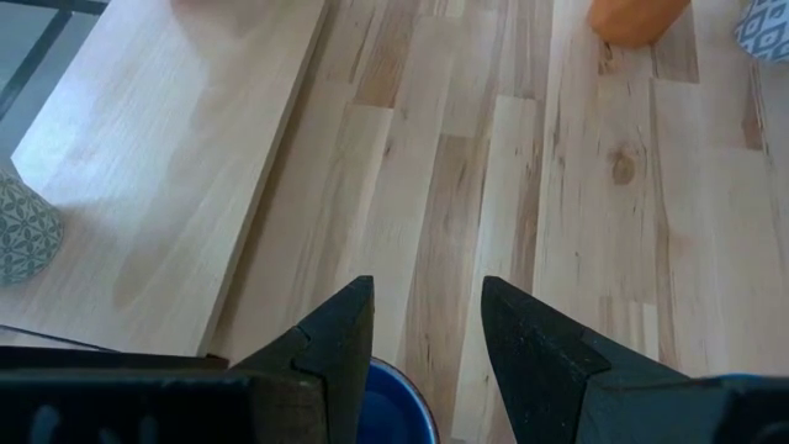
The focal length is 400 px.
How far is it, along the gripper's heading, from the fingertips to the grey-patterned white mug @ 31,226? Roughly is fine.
about 133 millimetres
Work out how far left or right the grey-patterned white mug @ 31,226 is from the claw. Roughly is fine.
left: 238 millimetres
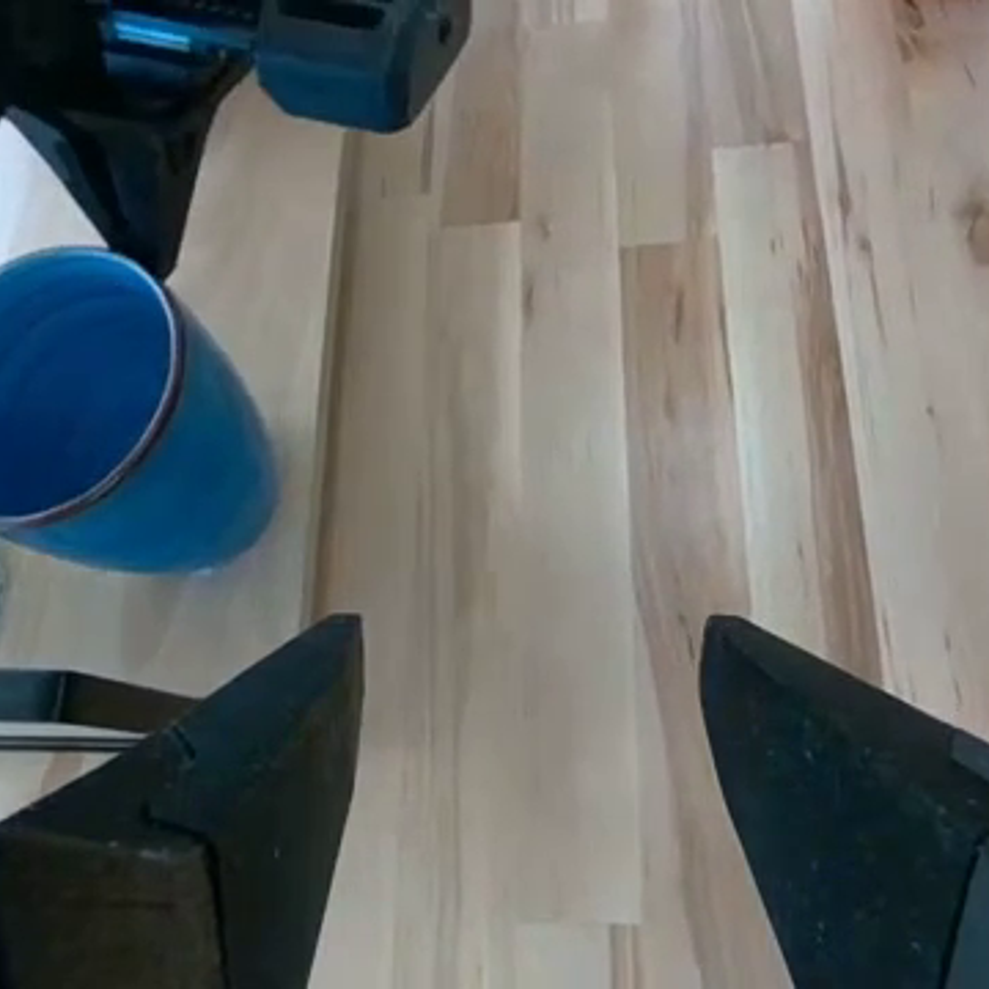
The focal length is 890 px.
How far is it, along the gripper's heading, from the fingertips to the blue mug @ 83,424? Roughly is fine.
about 183 millimetres
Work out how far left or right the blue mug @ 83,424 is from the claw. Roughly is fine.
left: 135 millimetres
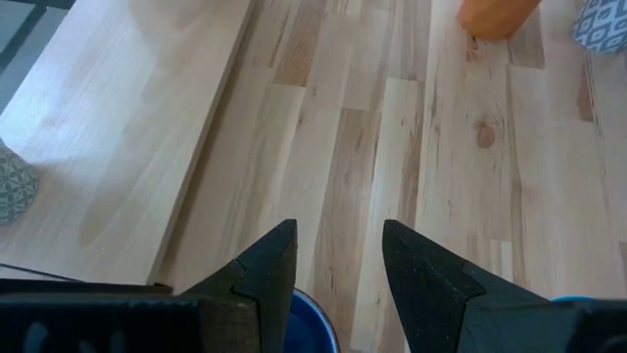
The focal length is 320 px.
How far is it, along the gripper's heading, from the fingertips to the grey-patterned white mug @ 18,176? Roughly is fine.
about 137 millimetres
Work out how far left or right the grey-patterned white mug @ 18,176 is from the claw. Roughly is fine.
left: 246 millimetres
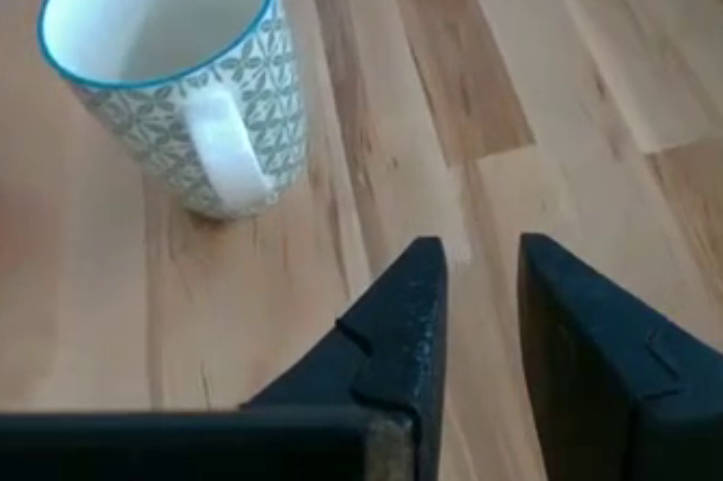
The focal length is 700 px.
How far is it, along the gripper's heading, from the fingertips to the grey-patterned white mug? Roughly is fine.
about 195 millimetres
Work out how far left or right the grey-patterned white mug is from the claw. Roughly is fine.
left: 116 millimetres
